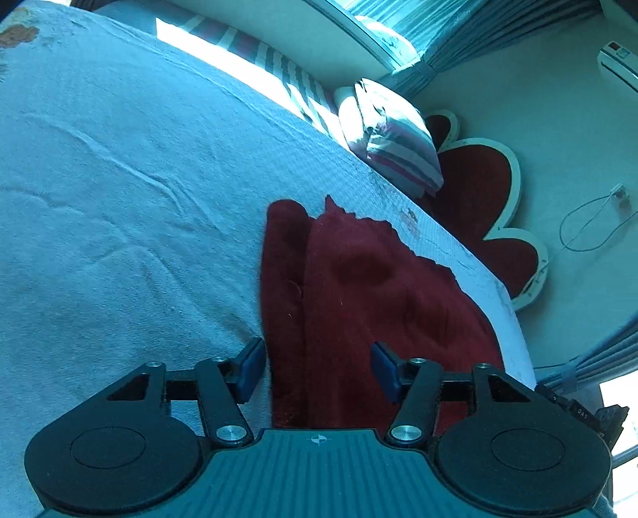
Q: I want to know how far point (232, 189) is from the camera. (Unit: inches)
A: 8.0 in from the camera.
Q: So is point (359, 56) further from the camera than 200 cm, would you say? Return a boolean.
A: False
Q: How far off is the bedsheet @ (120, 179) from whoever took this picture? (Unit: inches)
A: That's 5.3 in.
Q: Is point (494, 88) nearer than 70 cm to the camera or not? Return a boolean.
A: False
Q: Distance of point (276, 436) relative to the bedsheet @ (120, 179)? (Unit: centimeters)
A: Looks like 15.7 cm.
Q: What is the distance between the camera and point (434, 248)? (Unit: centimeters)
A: Its depth is about 48.0 cm.
